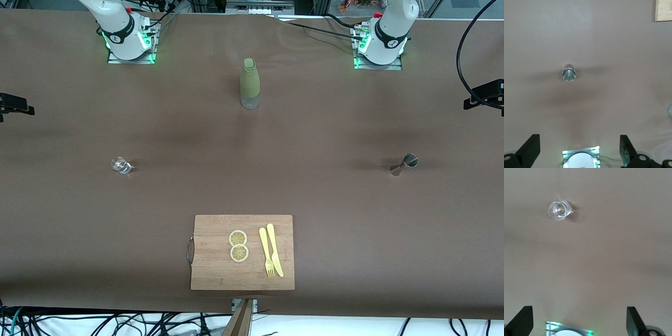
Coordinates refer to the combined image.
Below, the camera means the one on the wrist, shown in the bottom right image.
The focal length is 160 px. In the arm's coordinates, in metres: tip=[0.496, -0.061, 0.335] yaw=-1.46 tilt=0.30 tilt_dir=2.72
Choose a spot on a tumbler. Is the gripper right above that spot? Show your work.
Tumbler: pixel (558, 211)
Going straight down, the gripper lands at: (604, 230)
Gap right in the picture ≈ -0.134 m
Gap up in the picture ≈ 0.053 m
Picture right, in the arm's axes = (cos(yaw), sin(yaw)) = (cos(-1.46), sin(-1.46)) = (0.111, -0.994)
Picture up, in the arm's axes = (-sin(yaw), cos(yaw)) = (0.994, 0.111)
Move = gap right × picture right + gap up × picture up = -0.134 × (0.111, -0.994) + 0.053 × (0.994, 0.111) = (0.038, 0.139) m
Target = tip + move = (0.496, -0.061) + (0.038, 0.139) = (0.534, 0.078) m
Length of the move = √(0.038² + 0.139²) = 0.144 m
Lined up (within 0.02 m)? 0.144 ≥ 0.02, so no
